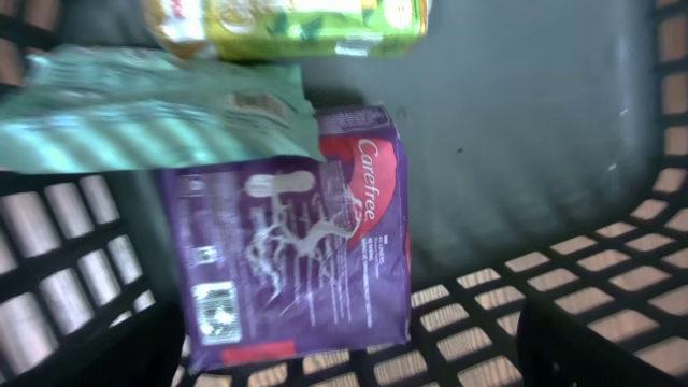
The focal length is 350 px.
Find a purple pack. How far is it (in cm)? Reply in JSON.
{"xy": [290, 224], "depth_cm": 16.3}
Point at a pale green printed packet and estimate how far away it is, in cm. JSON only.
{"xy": [113, 111], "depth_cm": 13.5}
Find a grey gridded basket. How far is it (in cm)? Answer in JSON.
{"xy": [533, 97], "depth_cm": 24.0}
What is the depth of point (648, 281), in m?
0.188
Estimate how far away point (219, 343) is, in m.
0.172
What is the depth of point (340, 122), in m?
0.176
